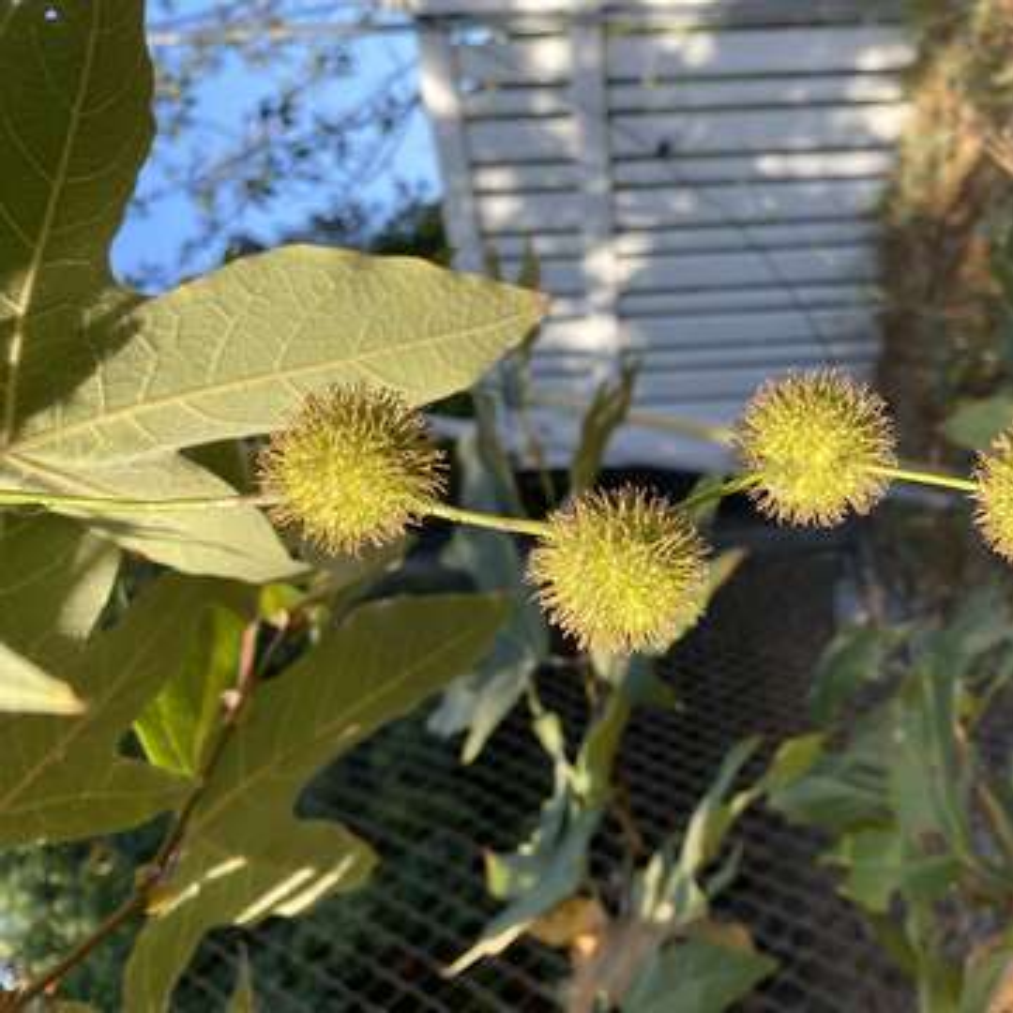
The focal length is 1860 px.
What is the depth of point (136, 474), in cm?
32.7
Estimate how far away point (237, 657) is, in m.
0.423
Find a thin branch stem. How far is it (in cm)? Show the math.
Pixel: (488, 521)
Edge pixels: (429, 510), (547, 530)
Apparent size = √((547 - 429)² + (530 - 510)²) = 120 px
True size ≈ 1.9 cm
Distance from the camera = focal length × true size / apparent size = 1860 × 1.9 / 120 = 29.4 cm
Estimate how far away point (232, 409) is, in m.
0.321
